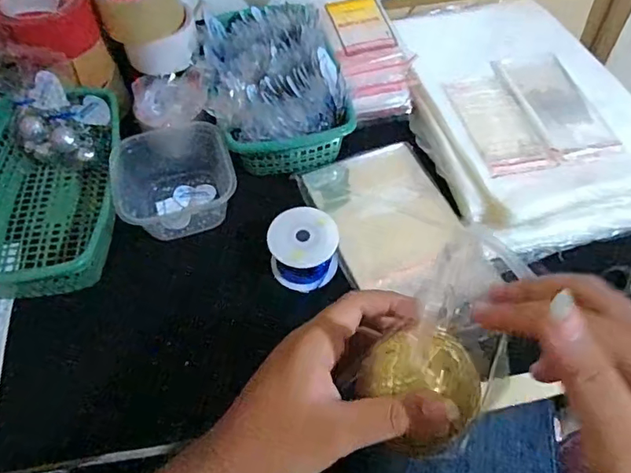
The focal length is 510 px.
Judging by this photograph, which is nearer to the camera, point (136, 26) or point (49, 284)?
point (49, 284)

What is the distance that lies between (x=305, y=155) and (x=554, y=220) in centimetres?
26.8

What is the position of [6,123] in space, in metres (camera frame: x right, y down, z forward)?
(-0.348, -0.128, 0.577)

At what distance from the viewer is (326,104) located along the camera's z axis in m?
0.547

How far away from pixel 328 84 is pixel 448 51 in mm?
209

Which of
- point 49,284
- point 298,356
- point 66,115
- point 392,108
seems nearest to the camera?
point 298,356

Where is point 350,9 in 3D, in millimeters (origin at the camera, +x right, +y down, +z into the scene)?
(47, -302, 665)

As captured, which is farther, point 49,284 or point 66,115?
point 66,115

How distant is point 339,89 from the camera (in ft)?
1.834

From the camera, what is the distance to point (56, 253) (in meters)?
0.544

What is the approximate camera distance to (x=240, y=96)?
0.547 meters

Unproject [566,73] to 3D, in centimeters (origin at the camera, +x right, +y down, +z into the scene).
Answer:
(30.6, -20.0, 61.5)

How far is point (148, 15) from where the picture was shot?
0.575 metres

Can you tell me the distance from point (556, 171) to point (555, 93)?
118mm

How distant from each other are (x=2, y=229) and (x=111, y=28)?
0.833 feet

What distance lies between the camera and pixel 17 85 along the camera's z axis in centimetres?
55.9

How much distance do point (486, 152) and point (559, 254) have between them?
0.431ft

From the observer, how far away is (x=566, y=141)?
0.560 meters

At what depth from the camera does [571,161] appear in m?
0.546

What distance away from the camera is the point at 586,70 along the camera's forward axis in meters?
0.623

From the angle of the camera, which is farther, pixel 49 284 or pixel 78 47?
pixel 78 47

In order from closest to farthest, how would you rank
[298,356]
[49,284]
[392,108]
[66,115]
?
[298,356] → [49,284] → [66,115] → [392,108]

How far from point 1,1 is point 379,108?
436 mm
